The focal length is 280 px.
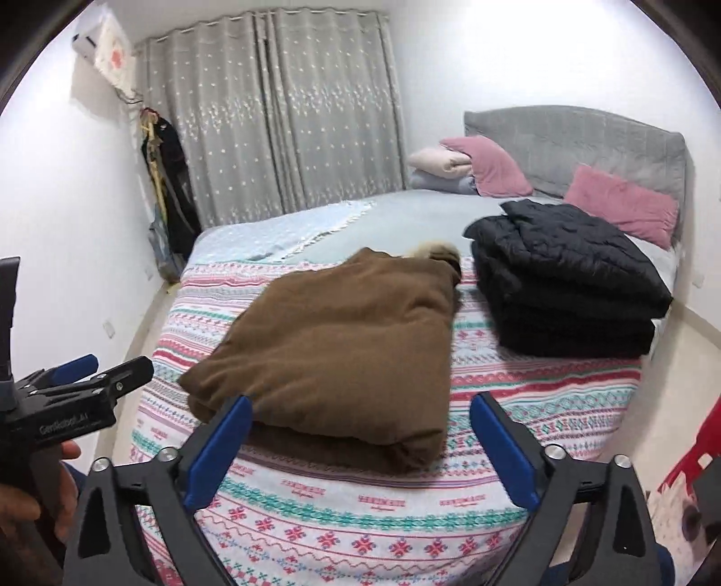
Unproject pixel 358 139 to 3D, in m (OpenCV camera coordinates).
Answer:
(-0.032, -1.718, 2.308)

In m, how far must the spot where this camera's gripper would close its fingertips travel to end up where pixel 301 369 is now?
0.146

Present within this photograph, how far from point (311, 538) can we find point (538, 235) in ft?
1.433

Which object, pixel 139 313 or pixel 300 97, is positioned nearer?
pixel 139 313

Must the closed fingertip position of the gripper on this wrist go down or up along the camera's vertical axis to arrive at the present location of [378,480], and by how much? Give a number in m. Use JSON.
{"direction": "down", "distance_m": 0.119}

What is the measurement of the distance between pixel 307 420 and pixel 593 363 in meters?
0.405

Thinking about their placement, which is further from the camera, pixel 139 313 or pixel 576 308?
pixel 139 313

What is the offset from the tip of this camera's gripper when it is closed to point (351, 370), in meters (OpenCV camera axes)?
(-0.010, 0.014, 0.127)

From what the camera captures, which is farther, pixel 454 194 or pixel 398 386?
pixel 454 194

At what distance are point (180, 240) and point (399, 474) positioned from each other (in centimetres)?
237.7

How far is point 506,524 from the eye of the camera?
0.169 meters

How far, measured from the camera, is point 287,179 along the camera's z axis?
2.224 m

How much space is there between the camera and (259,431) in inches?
10.31

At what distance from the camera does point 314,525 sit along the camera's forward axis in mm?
195

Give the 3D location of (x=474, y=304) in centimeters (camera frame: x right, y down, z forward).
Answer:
(20.9, -2.2, 48.7)

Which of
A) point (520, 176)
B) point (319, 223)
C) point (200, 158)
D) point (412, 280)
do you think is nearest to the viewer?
point (412, 280)

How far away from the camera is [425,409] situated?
0.229 metres

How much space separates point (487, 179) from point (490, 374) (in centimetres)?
157.3

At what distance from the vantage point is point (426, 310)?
0.366 m

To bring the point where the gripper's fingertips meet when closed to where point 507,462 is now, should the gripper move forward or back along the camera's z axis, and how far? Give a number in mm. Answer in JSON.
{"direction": "back", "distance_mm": 52}

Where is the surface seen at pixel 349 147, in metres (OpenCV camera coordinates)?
(-0.113, -1.618, 2.320)

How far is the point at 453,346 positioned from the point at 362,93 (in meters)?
2.802

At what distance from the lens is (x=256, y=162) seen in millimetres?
2037

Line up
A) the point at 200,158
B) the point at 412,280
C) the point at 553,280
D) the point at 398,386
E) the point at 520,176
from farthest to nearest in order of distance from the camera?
the point at 200,158 > the point at 520,176 > the point at 412,280 > the point at 553,280 > the point at 398,386

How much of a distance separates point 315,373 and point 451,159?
5.508 feet

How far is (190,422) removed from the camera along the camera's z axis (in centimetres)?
29.3

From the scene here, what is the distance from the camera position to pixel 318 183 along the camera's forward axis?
2.360 meters
